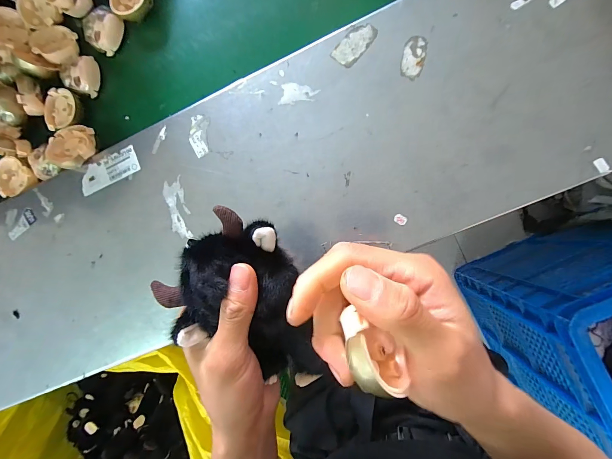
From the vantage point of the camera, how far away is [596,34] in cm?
27.9

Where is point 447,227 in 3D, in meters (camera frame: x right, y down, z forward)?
(0.140, -0.002, 0.294)

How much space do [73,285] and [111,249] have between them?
0.07m

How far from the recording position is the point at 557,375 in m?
0.59

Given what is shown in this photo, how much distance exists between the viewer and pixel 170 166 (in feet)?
1.10

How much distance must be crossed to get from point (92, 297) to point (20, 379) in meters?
0.15

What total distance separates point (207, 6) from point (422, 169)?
32.2cm

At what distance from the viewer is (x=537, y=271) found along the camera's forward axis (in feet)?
2.21

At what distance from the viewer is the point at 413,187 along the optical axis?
0.30 metres

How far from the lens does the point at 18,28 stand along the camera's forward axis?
379mm

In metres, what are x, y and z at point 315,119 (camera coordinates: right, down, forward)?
(0.011, -0.117, 0.313)

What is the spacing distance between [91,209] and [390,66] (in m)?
0.37

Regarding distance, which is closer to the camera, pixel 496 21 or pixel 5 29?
pixel 496 21

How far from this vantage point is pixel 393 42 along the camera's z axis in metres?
0.30

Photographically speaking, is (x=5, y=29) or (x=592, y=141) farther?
(x=5, y=29)

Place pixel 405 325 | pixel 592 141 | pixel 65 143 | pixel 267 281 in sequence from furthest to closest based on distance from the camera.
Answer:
pixel 65 143 → pixel 592 141 → pixel 267 281 → pixel 405 325

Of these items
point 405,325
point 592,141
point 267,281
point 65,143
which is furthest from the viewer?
point 65,143

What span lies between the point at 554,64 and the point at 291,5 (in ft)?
0.93

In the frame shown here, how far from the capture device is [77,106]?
36.2 centimetres

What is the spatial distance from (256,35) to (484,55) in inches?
9.80

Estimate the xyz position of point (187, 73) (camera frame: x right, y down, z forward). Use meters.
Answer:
(-0.144, -0.191, 0.359)

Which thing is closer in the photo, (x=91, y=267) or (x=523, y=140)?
(x=523, y=140)

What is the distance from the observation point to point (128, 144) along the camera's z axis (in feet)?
1.13
